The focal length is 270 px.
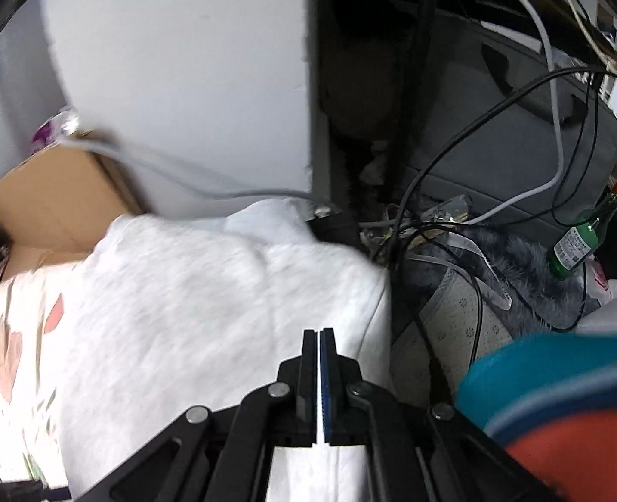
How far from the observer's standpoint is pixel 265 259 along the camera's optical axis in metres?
0.181

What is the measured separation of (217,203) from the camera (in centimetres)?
25.1

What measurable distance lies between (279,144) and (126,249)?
0.529ft

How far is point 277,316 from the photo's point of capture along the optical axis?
16.0 cm

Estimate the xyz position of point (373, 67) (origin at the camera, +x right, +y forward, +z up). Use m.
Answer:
(0.097, 0.328, 0.284)

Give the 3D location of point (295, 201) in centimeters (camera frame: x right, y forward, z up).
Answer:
(-1.1, 22.8, 4.3)

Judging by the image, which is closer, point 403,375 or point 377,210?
point 403,375

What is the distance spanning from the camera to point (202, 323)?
0.159 meters

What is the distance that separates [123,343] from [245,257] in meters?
0.114

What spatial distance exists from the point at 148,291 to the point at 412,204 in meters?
0.359

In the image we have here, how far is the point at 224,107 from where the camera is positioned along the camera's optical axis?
0.175m

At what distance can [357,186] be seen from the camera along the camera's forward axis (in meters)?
0.396

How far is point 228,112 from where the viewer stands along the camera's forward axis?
178mm

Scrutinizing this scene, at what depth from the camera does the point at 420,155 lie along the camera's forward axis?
0.348 metres

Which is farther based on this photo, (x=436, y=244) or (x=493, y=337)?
(x=436, y=244)

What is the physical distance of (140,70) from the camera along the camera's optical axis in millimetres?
140

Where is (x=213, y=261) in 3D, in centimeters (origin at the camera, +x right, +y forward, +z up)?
(-6.8, 18.1, -0.7)

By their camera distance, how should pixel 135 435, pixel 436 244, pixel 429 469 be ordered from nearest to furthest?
pixel 429 469, pixel 135 435, pixel 436 244

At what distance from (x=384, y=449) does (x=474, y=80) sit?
39.3 centimetres

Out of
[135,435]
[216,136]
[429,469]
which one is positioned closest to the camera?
[429,469]

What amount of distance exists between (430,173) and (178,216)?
0.348 meters

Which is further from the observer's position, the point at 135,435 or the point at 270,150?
the point at 270,150

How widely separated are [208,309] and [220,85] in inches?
6.28
